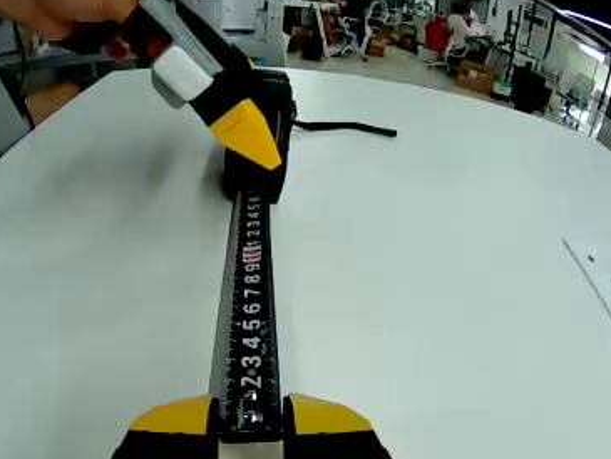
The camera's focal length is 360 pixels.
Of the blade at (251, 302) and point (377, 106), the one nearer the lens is the blade at (251, 302).
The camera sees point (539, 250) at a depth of 25.5 cm.
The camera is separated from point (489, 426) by 13.7 cm.
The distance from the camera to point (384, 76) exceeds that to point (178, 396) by 344.0 cm.
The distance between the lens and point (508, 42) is 398.8 cm.
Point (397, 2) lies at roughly 503.2 cm from the camera.
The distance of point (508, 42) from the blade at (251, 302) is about 557.6 cm.
